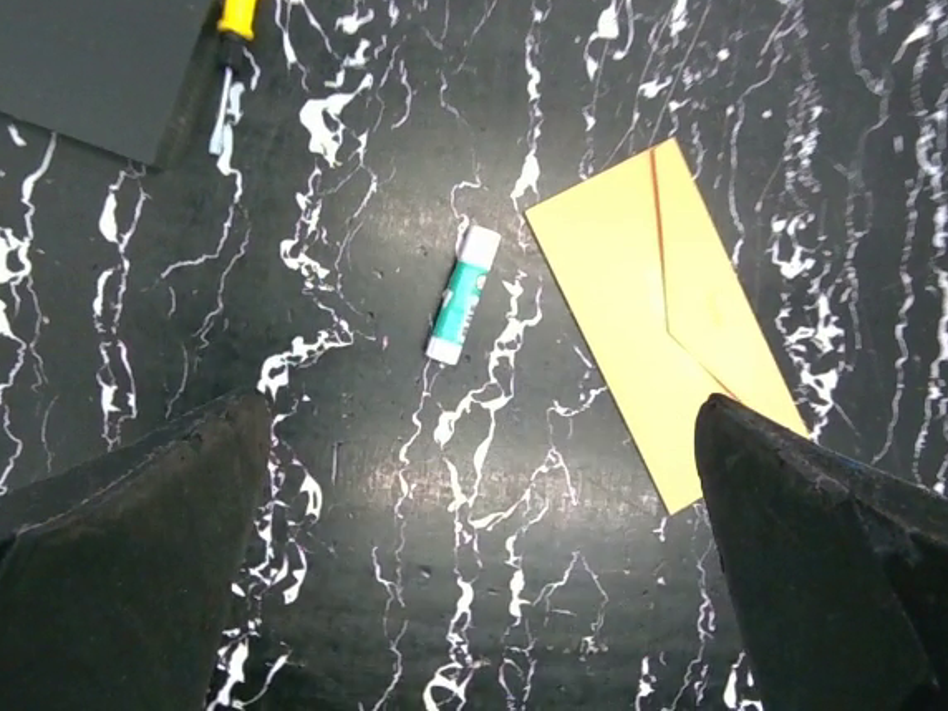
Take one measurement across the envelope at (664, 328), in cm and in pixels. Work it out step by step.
Real size ~ 10.9 cm
Endpoints: (597, 361), (744, 291)
Apparent size = sqrt((744 - 597)**2 + (361 - 291)**2) = 163 px
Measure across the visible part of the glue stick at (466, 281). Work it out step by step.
Real size ~ 8.1 cm
Endpoints: (439, 359), (485, 230)
Apparent size = sqrt((485 - 439)**2 + (359 - 230)**2) = 137 px
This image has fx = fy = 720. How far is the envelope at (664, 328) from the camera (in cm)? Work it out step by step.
Distance from the camera = focal length * real size / apparent size = 720 * 10.9 / 163 = 48.1 cm
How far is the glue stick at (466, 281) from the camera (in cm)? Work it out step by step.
Distance from the camera = focal length * real size / apparent size = 720 * 8.1 / 137 = 42.6 cm
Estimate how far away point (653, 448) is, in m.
0.47
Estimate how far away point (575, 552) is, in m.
0.46
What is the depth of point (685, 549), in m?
0.48
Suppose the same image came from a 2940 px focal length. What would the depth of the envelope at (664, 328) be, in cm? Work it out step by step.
Distance from the camera = focal length * real size / apparent size = 2940 * 10.9 / 163 = 196.6 cm
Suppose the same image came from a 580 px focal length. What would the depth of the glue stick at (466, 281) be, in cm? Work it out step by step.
Distance from the camera = focal length * real size / apparent size = 580 * 8.1 / 137 = 34.3 cm
